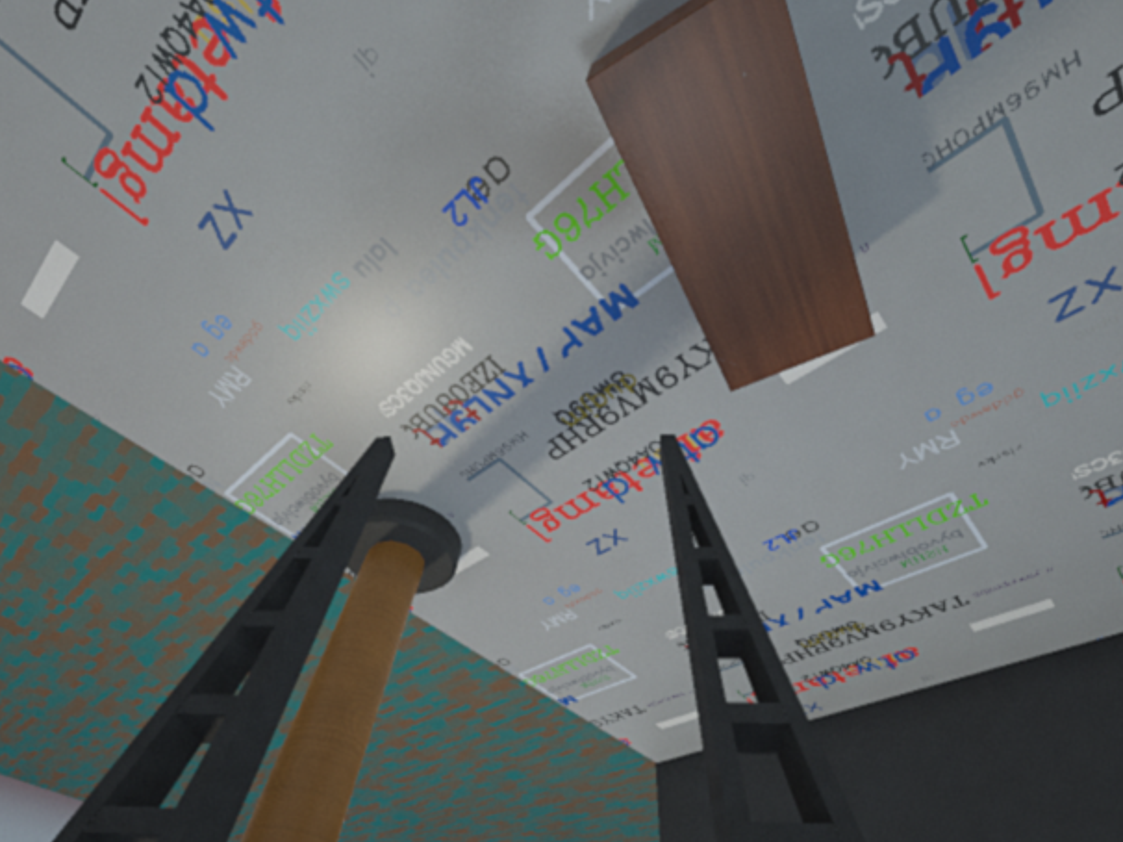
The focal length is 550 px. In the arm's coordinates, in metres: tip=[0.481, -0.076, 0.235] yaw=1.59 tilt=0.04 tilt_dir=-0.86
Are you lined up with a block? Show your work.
Block: pixel (736, 177)
Where the gripper would land: (565, 240)
Error right in the image ≈ 0.067 m
Error up in the image ≈ 0.044 m
Image right, in the arm's axes = (cos(yaw), sin(yaw)) = (cos(1.59), sin(1.59)) = (-0.019, 1.000)
Image up, in the arm's axes = (-sin(yaw), cos(yaw)) = (-1.000, -0.019)
Move = error right · image right + error up · image up = 0.067 · (-0.019, 1.000) + 0.044 · (-1.000, -0.019) = (-0.045, 0.066) m
Target = tip + move = (0.481, -0.076) + (-0.045, 0.066) = (0.436, -0.010) m
Length of the move = √((-0.045)² + 0.066²) = 0.080 m
Lined up (within 0.02 m)? 0.080 ≥ 0.02, so no
